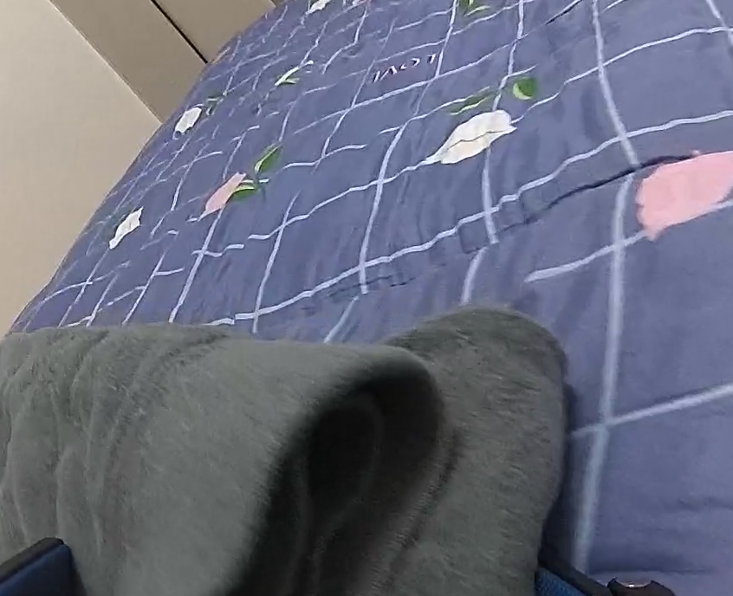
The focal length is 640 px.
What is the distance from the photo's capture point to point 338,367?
11.5cm

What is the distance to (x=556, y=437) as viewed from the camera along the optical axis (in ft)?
0.43

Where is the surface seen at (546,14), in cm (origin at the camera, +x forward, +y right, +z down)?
(40.9, 12.8, -19.8)

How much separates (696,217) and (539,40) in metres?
0.23

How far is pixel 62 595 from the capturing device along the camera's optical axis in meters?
0.11

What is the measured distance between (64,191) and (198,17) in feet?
2.00

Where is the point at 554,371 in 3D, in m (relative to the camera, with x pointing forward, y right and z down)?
(0.145, 0.044, 0.016)

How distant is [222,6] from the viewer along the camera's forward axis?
1.62 m

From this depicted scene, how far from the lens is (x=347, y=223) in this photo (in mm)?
350

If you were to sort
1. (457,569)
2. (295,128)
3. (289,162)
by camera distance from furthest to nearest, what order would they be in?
1. (295,128)
2. (289,162)
3. (457,569)

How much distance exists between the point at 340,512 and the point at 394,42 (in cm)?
51.1

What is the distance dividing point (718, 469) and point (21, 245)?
5.147 feet

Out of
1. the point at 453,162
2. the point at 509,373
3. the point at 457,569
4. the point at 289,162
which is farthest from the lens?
the point at 289,162

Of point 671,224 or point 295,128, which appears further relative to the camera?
point 295,128

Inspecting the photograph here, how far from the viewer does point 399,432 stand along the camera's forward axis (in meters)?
0.12

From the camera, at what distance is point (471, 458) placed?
4.91 inches

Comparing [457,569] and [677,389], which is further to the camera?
[677,389]

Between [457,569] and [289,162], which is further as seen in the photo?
[289,162]

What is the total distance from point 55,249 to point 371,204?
1371 mm

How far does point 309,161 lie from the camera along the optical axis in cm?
43.9

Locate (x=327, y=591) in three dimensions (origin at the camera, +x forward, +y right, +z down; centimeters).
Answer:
(11.3, -0.7, 5.5)

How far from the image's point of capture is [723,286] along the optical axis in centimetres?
16.7

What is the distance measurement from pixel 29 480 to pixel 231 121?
557 millimetres
